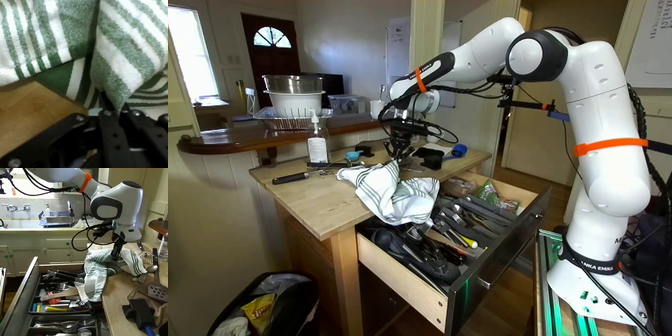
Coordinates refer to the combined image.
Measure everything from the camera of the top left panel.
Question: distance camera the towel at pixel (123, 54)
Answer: The towel at pixel (123, 54) lies at roughly 14.6 centimetres from the camera.

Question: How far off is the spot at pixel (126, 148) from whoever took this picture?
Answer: The spot at pixel (126, 148) appears at a camera distance of 9.0 centimetres.

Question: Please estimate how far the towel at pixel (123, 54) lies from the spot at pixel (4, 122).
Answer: The distance separating the towel at pixel (123, 54) and the spot at pixel (4, 122) is roughly 16.2 centimetres.

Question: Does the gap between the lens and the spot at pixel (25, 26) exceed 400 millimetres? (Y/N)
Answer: N

